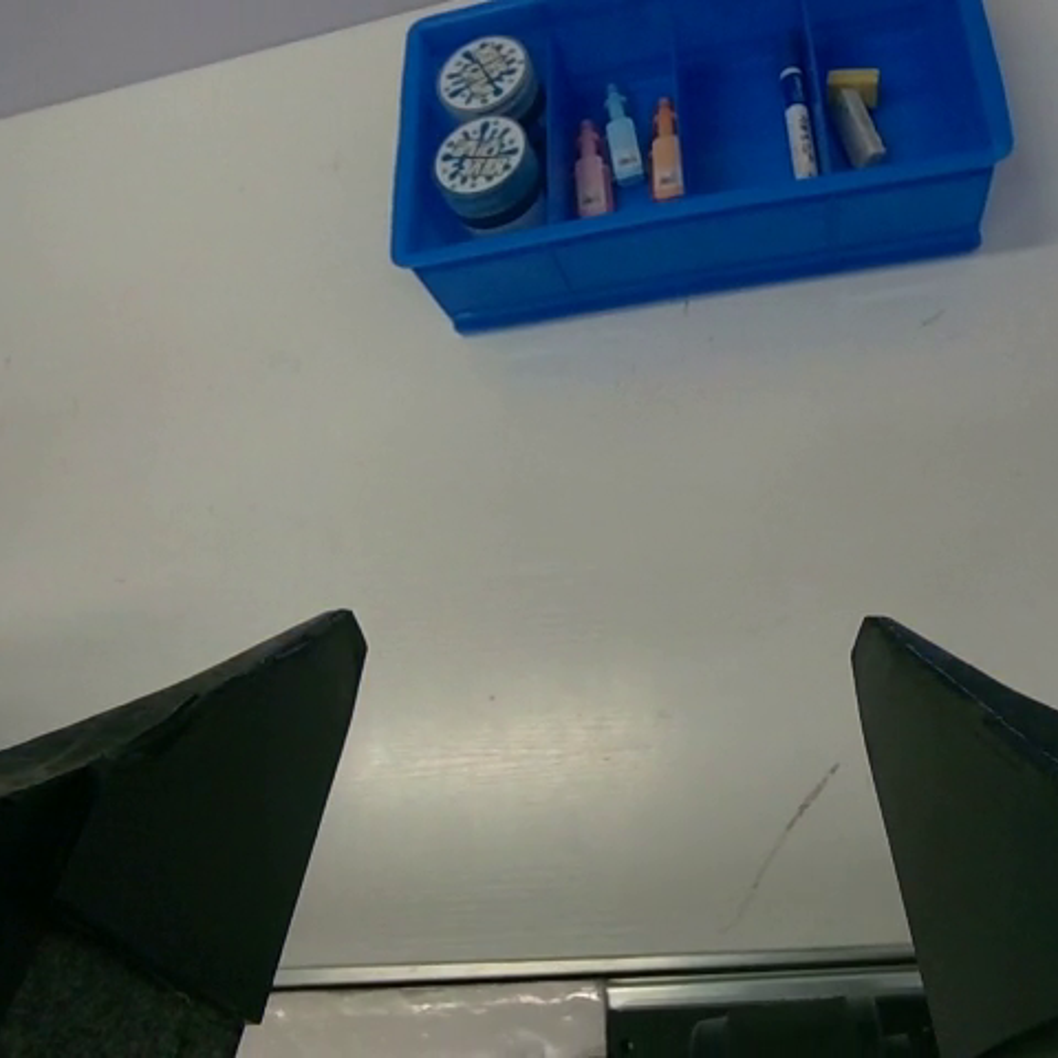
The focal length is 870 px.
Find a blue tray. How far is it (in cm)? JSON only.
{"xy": [746, 225], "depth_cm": 48.1}
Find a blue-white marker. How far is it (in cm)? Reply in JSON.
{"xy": [796, 100], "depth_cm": 55.6}
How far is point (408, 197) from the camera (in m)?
0.52
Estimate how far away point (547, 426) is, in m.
0.54
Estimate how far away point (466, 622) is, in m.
0.51
